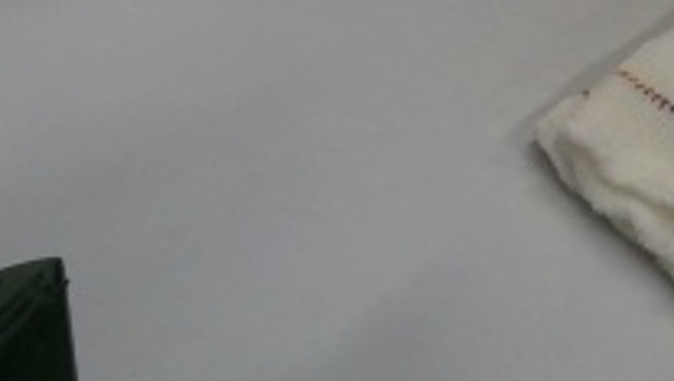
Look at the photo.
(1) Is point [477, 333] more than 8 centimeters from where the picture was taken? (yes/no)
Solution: yes
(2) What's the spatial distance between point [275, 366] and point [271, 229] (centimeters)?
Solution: 3.4
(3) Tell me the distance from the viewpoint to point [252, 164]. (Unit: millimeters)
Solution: 173
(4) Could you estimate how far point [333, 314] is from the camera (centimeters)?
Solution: 14.9
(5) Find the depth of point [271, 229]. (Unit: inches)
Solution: 6.3
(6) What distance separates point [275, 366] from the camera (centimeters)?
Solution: 13.8
